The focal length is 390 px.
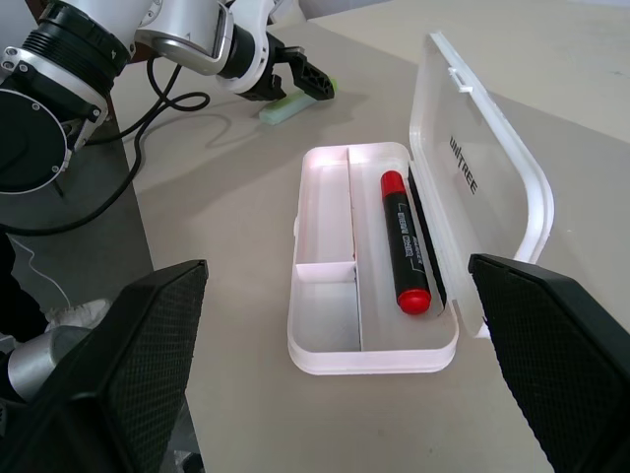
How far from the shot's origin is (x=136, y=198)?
13.46 inches

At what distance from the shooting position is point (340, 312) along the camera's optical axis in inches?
8.90

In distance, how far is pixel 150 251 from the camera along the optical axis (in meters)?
0.286

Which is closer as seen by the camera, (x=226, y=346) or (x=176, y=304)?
(x=176, y=304)

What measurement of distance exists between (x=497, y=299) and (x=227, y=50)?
32.3 centimetres

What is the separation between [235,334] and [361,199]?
0.140 meters

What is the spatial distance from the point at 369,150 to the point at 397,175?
0.047 metres

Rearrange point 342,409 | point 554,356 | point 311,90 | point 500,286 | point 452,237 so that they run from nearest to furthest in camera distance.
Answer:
point 554,356 < point 500,286 < point 342,409 < point 452,237 < point 311,90

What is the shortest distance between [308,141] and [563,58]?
14.27 inches

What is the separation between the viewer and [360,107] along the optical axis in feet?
1.411

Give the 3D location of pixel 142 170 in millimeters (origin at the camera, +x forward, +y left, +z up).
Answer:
(375, 163, 64)

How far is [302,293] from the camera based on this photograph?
0.239 meters

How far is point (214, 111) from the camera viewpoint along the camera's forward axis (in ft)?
1.504

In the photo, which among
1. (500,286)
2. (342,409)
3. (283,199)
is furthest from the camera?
(283,199)

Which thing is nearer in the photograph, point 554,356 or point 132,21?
point 554,356

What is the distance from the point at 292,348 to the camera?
0.191 metres

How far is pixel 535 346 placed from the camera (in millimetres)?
74

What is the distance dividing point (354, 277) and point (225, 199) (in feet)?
0.469

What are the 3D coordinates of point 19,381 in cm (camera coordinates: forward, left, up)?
(33.8, 25.7, -12.8)

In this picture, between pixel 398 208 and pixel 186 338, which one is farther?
pixel 398 208

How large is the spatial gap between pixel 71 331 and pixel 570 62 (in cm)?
64.4

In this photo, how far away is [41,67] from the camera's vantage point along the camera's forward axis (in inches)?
9.48

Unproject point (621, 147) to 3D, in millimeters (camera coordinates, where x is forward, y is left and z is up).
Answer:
(325, -266, 76)
